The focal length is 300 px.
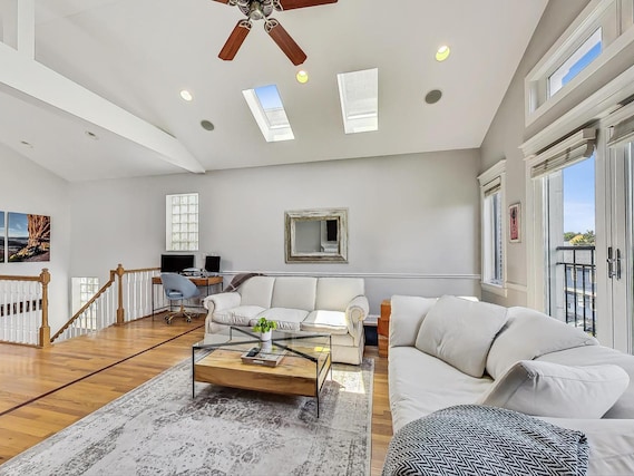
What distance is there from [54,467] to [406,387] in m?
2.07

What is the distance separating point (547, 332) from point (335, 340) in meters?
2.01

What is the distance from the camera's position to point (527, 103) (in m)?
3.11

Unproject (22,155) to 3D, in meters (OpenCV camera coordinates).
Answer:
(-5.64, -1.58, 5.62)

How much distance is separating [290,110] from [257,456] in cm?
386

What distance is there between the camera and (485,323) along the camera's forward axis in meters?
2.00

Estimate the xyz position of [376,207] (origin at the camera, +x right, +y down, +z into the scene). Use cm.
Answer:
(96, -49, 486)

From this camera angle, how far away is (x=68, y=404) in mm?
2352

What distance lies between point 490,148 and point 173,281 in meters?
5.12

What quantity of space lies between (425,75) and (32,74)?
405 cm

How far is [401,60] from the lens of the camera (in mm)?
3369

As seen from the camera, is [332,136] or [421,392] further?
[332,136]

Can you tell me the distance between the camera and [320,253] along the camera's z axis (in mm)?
5049

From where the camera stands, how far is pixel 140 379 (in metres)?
2.82

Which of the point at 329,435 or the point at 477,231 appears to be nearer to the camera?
the point at 329,435

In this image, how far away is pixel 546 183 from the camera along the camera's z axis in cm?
293

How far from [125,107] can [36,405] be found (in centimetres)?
398

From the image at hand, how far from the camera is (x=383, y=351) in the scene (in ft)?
11.5

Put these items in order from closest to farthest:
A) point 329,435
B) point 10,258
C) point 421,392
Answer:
point 421,392 < point 329,435 < point 10,258

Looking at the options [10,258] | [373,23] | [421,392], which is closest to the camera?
[421,392]

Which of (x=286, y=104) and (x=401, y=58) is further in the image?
(x=286, y=104)

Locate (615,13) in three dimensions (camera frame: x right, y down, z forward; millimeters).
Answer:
(1975, -1483, 2008)

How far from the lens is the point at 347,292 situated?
3914 millimetres
